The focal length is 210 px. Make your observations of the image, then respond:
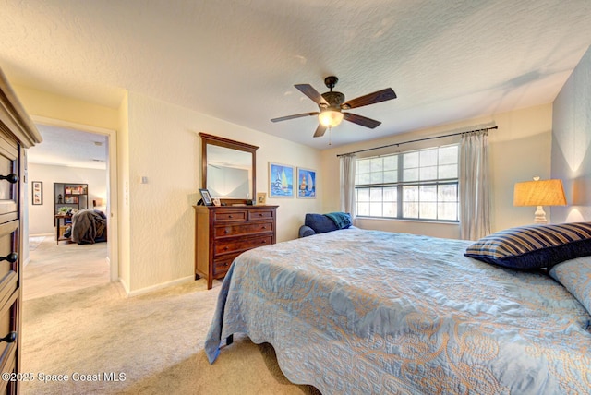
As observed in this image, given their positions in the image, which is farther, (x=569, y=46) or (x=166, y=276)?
(x=166, y=276)

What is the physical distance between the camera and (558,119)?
8.07ft

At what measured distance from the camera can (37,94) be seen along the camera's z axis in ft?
7.94

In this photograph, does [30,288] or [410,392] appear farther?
[30,288]

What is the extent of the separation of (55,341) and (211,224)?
1.53m

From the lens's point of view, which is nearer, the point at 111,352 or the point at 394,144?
the point at 111,352

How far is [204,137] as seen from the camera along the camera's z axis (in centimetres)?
306

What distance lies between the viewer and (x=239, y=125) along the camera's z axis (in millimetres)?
3484

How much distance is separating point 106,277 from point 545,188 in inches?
216

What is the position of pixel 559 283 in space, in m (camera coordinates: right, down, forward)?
(1.22, 0.40, 0.98)

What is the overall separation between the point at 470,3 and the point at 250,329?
8.52 feet

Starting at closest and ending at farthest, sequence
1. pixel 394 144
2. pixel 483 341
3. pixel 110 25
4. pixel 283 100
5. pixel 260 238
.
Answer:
pixel 483 341
pixel 110 25
pixel 283 100
pixel 260 238
pixel 394 144

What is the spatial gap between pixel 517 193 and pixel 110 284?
202 inches

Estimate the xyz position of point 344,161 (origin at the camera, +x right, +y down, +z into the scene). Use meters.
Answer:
(1.08, -0.77, 4.62)

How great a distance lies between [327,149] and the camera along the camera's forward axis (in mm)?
5070

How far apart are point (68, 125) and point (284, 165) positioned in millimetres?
3077

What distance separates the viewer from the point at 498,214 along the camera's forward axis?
9.97 ft

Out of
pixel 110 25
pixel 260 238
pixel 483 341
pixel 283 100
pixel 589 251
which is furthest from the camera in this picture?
pixel 260 238

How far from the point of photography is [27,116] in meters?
0.78

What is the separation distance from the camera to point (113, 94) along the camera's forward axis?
2.54m

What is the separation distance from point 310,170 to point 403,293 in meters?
4.07

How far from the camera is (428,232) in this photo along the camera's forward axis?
3625 millimetres

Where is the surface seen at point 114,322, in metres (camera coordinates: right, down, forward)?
(-1.67, 1.15, 1.95)
